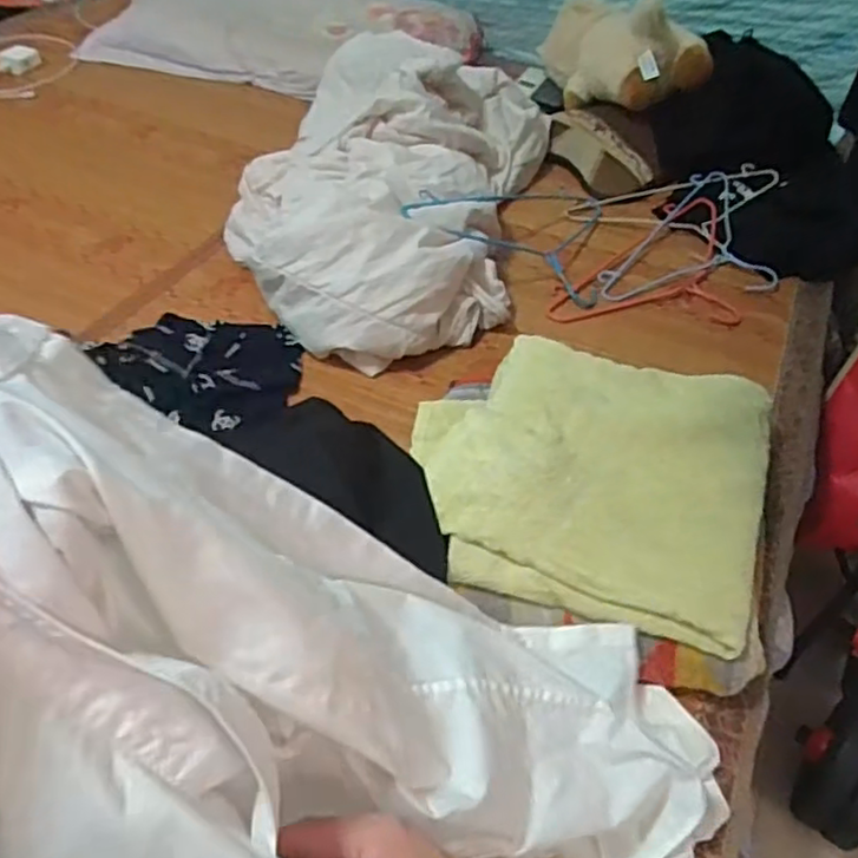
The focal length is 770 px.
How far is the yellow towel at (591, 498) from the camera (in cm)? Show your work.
Opposite edges: (409, 452), (761, 524)
Physical span ≈ 37.0 cm
Apparent span = √((761 − 409)² + (524 − 452)²) = 359 px
Distance from the camera = focal length × physical span ÷ apparent span = 770 × 37.0 ÷ 359 = 79.4 cm
